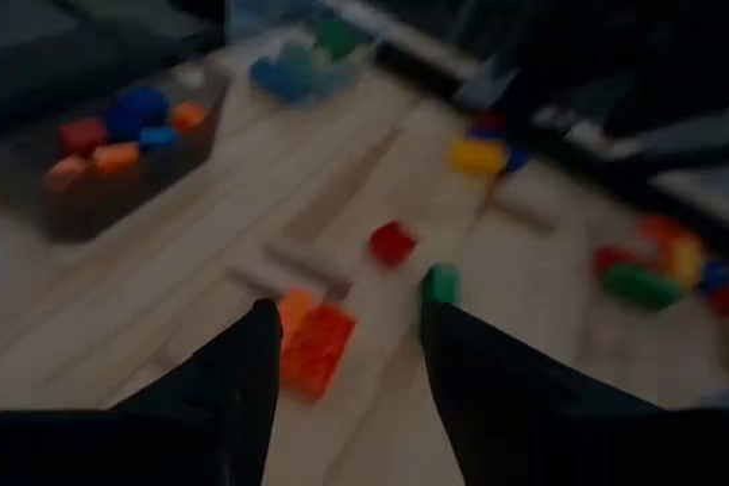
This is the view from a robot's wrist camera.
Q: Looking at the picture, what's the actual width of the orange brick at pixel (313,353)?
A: About 36 millimeters across.
